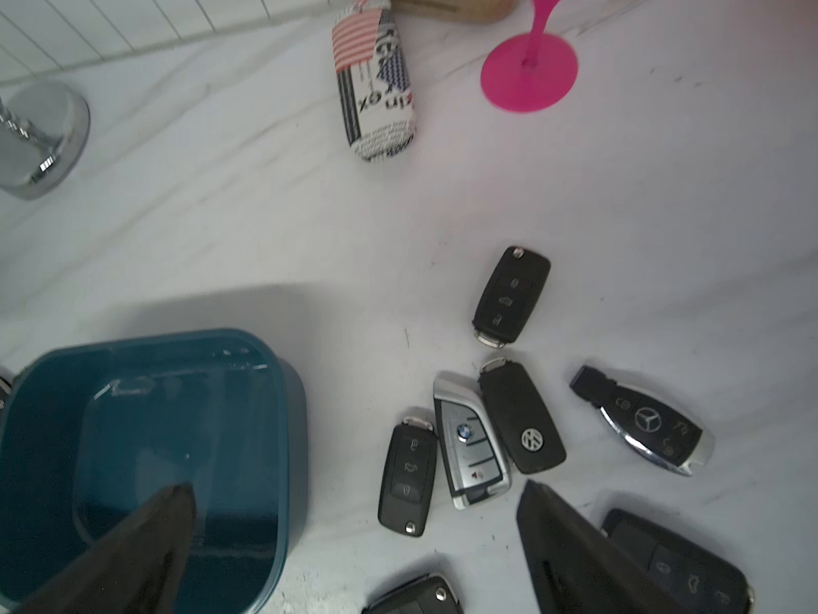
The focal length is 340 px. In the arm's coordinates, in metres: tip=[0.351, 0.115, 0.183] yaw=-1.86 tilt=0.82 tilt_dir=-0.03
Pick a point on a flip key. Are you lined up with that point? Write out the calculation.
Flip key: pixel (406, 473)
Going straight down, the gripper lands at: (418, 459)
Gap right in the image: about -0.008 m
Gap up in the image: about -0.008 m
Image right, in the arm's axes = (cos(yaw), sin(yaw)) = (cos(-1.86), sin(-1.86)) = (-0.285, -0.958)
Image up, in the arm's axes = (-sin(yaw), cos(yaw)) = (0.958, -0.285)
Move = gap right * image right + gap up * image up = -0.008 * (-0.285, -0.958) + (-0.008) * (0.958, -0.285) = (-0.005, 0.010) m
New position = tip + move = (0.351, 0.115) + (-0.005, 0.010) = (0.346, 0.125) m
Distance to move = sqrt((-0.005)^2 + 0.010^2) = 0.011 m
Lined up (within 0.02 m)? 0.011 < 0.02, so yes
